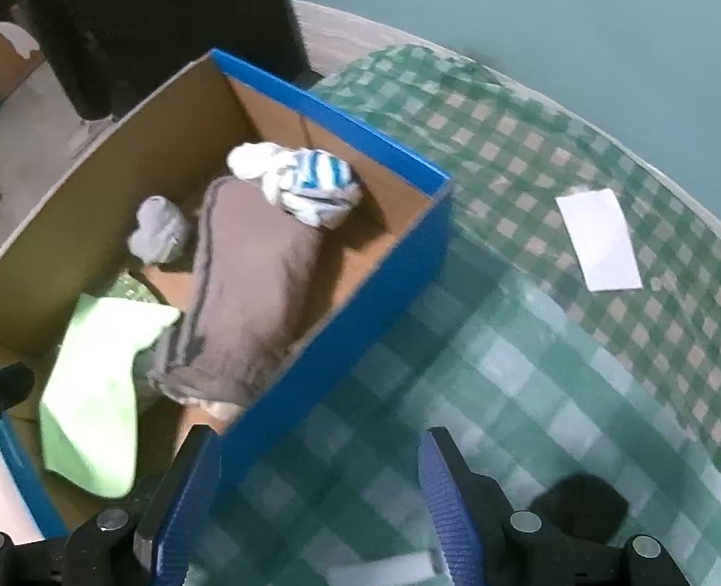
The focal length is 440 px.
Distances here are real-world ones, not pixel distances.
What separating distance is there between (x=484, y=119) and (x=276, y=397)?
2.469ft

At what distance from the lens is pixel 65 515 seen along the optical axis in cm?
19.6

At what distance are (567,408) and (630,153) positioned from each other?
0.637m

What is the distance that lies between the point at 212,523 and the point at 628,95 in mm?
818

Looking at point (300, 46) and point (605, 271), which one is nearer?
point (605, 271)

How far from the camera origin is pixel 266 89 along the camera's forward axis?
0.283 metres

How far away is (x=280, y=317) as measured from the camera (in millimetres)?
266

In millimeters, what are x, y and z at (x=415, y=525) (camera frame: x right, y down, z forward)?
(39, 151, 257)

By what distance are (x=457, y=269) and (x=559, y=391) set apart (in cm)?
11.6

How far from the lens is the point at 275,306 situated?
26.7cm

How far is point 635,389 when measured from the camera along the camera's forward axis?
0.891 ft

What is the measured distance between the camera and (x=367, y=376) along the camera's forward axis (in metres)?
0.298

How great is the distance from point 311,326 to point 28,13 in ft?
2.848

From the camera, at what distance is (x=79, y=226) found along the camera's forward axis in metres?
0.292

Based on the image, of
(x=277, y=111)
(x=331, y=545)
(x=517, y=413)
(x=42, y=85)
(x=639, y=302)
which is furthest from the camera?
(x=42, y=85)

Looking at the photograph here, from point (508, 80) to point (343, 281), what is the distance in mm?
675

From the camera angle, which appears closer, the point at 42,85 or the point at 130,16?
the point at 130,16

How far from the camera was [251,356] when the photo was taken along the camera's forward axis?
0.253 metres

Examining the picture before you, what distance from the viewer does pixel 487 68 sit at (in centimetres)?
77.2

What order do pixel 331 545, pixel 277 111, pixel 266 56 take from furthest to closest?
pixel 266 56 → pixel 277 111 → pixel 331 545

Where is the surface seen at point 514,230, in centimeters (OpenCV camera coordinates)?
(26.2, -10.9, 70.4)

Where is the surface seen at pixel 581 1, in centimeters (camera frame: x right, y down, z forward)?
(35.2, -45.4, 50.0)

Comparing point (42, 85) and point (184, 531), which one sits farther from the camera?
point (42, 85)
